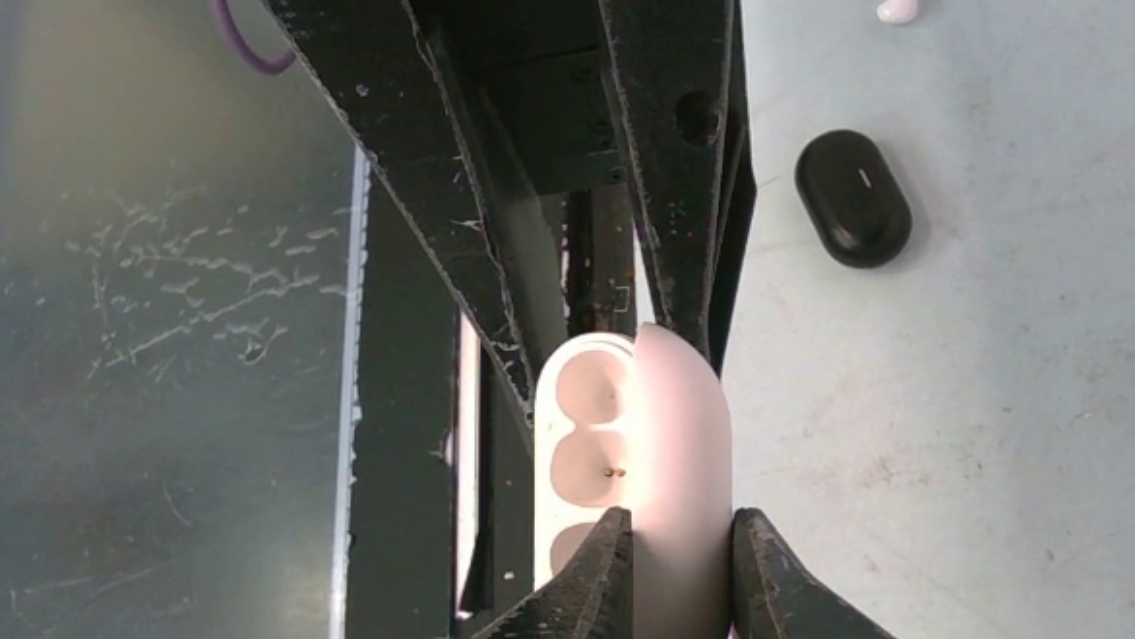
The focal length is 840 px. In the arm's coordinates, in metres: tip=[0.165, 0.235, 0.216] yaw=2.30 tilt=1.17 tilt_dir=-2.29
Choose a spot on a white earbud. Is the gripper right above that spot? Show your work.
White earbud: at (895, 12)
Where the gripper would land: (684, 525)
Gap right in the image ~ 0.047 m
Gap up in the image ~ 0.265 m
Image right, in the arm's axes = (cos(yaw), sin(yaw)) = (cos(2.30), sin(2.30)) = (-0.666, 0.746)
Image up, in the arm's axes = (-sin(yaw), cos(yaw)) = (-0.746, -0.666)
Move = gap right * image right + gap up * image up = 0.047 * (-0.666, 0.746) + 0.265 * (-0.746, -0.666) = (-0.229, -0.141) m
Goal = tip + move = (0.165, 0.235) + (-0.229, -0.141) = (-0.064, 0.094) m
Length of the move = sqrt((-0.229)**2 + (-0.141)**2) = 0.269 m
Lined up (within 0.02 m)? 0.269 >= 0.02, so no
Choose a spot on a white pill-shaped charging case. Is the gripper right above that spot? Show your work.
White pill-shaped charging case: at (632, 428)
Where the gripper would land: (684, 525)
Gap right in the image ~ -0.004 m
Gap up in the image ~ 0.014 m
Image right, in the arm's axes = (cos(yaw), sin(yaw)) = (cos(2.30), sin(2.30)) = (-0.666, 0.746)
Image up, in the arm's axes = (-sin(yaw), cos(yaw)) = (-0.746, -0.666)
Move = gap right * image right + gap up * image up = -0.004 * (-0.666, 0.746) + 0.014 * (-0.746, -0.666) = (-0.008, -0.012) m
Goal = tip + move = (0.165, 0.235) + (-0.008, -0.012) = (0.157, 0.223) m
Length of the move = sqrt((-0.008)**2 + (-0.012)**2) = 0.014 m
Lined up (within 0.02 m)? 0.014 < 0.02, so yes
